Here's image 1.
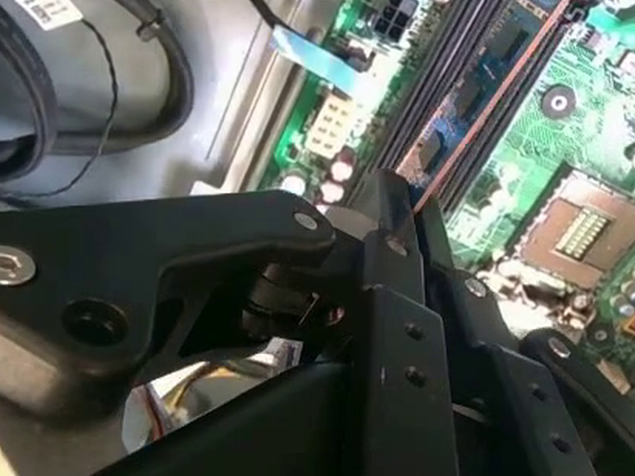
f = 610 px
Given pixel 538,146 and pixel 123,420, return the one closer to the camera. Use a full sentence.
Of pixel 538,146 and pixel 123,420, the one in front from the camera's view is pixel 123,420.

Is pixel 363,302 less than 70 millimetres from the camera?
No

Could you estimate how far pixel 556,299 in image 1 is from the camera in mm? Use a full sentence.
From where the picture was taken, pixel 556,299 in image 1 is about 236 millimetres away.

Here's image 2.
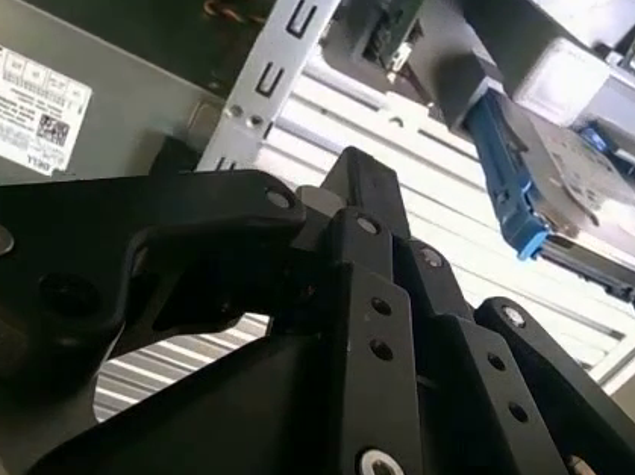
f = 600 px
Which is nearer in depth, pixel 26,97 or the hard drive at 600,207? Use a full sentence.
From the camera's viewpoint, the closer of pixel 26,97 and the hard drive at 600,207 is pixel 26,97.

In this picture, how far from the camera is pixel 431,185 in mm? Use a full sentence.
From the lens, pixel 431,185 is about 402 millimetres away.

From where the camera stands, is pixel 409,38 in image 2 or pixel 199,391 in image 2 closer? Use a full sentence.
In the depth comparison of pixel 409,38 in image 2 and pixel 199,391 in image 2, the closer one is pixel 199,391 in image 2.

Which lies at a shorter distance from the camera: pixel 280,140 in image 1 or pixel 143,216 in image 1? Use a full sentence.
Out of pixel 280,140 in image 1 and pixel 143,216 in image 1, closest to the camera is pixel 143,216 in image 1.

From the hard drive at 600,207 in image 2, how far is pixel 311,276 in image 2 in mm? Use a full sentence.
Between the hard drive at 600,207 in image 2 and pixel 311,276 in image 2, the distance is 217 millimetres.

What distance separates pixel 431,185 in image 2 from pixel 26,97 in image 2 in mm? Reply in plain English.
Straight-line distance, pixel 431,185 in image 2 to pixel 26,97 in image 2: 262 millimetres.

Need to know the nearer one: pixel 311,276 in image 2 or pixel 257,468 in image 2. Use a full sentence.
The nearer to the camera, of pixel 311,276 in image 2 and pixel 257,468 in image 2, is pixel 257,468 in image 2.

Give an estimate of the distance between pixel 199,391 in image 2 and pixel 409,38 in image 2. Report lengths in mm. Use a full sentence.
The 3D distance between pixel 199,391 in image 2 and pixel 409,38 in image 2 comes to 233 millimetres.

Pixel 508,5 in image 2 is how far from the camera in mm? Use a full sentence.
In camera coordinates, pixel 508,5 in image 2 has a depth of 274 millimetres.

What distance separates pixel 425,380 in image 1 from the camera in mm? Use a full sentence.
Pixel 425,380 in image 1 has a depth from the camera of 82 millimetres.

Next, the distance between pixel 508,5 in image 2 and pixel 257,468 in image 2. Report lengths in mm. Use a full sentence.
The 3D distance between pixel 508,5 in image 2 and pixel 257,468 in image 2 comes to 266 millimetres.

